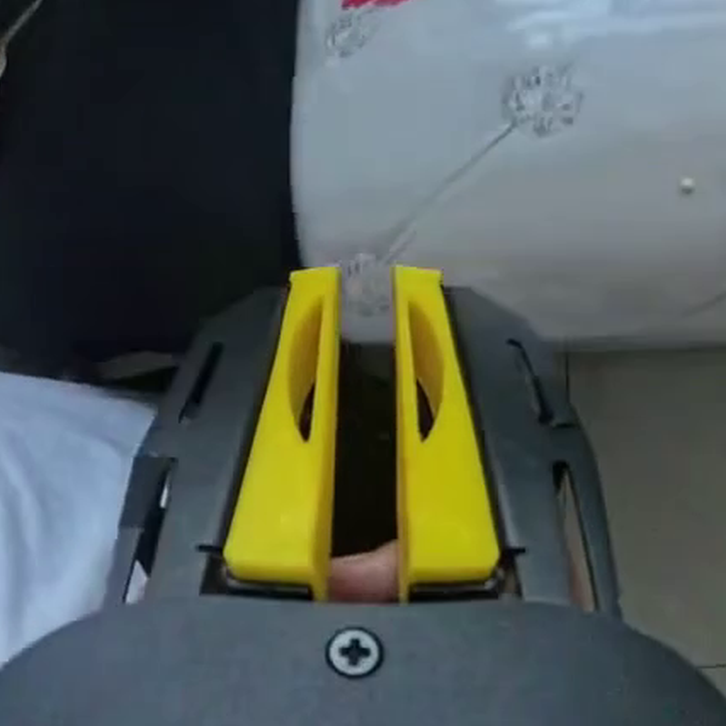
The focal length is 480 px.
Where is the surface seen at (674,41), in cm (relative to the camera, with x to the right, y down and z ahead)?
(13.9, -13.1, 15.1)

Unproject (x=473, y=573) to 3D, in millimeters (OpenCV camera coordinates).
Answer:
(16, 30, 64)

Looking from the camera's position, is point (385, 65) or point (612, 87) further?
point (385, 65)

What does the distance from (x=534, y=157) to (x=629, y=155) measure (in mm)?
40

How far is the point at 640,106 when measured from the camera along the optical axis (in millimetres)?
161

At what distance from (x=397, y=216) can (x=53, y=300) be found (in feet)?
1.075

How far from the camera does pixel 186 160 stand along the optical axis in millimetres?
274

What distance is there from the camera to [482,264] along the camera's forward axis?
20.4 cm

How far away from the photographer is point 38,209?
0.373m

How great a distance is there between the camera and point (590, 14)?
6.61 inches

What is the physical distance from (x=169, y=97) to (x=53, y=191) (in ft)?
0.539

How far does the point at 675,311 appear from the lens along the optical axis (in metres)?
0.184

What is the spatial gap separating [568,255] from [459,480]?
0.485 feet

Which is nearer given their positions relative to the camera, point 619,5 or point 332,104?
point 619,5

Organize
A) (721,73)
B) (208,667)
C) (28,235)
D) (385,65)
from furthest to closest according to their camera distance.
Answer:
(28,235) > (385,65) > (721,73) > (208,667)

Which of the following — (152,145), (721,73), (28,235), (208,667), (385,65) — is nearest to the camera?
(208,667)

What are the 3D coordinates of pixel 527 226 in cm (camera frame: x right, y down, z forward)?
(7.1, -5.5, 19.1)

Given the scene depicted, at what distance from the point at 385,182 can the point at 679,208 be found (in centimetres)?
13.2

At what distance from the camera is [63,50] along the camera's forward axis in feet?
1.293

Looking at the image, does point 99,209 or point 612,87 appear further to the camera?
point 99,209

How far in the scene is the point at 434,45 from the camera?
203mm

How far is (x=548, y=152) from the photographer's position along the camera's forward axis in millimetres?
180

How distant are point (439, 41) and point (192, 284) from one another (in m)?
0.202
